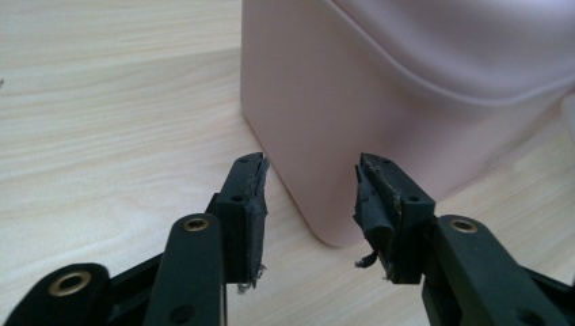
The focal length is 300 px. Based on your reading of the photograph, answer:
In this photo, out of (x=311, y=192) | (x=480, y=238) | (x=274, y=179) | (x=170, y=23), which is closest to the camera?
(x=480, y=238)

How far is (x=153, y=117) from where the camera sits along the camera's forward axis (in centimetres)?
22.5

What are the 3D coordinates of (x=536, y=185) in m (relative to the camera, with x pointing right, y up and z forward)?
(0.211, -0.019, 0.247)

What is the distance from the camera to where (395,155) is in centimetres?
10.0

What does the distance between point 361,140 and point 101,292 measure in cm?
8.9

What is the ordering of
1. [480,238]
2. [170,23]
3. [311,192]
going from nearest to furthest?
1. [480,238]
2. [311,192]
3. [170,23]

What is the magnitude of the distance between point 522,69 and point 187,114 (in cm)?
20.7

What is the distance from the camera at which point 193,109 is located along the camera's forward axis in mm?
237

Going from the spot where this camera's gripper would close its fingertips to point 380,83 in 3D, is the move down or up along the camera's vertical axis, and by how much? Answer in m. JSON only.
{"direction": "up", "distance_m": 0.032}

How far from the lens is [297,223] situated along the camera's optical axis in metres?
0.191

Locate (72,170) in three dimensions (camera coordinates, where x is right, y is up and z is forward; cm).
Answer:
(-13.8, -0.5, 18.8)

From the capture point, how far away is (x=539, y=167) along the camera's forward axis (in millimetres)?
260

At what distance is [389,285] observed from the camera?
17.6 centimetres

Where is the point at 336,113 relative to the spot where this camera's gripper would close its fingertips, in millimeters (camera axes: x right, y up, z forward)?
(10, 28, 6)

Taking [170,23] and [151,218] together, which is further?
[170,23]

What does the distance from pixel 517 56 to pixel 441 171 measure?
5.2 cm

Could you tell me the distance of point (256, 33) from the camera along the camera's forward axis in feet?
0.582

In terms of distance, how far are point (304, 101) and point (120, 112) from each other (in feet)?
0.507

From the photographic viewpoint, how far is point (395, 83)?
3.41 inches

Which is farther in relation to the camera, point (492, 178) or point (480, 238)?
point (492, 178)

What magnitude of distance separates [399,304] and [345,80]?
137 mm

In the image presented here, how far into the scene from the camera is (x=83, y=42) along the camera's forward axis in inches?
10.42

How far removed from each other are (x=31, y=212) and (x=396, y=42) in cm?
20.7

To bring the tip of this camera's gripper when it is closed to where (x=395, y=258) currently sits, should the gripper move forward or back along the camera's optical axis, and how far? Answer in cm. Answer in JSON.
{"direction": "back", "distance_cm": 3.5}

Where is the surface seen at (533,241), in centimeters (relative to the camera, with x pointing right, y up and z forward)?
(17.9, -5.7, 21.2)

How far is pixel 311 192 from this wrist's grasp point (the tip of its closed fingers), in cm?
6.4
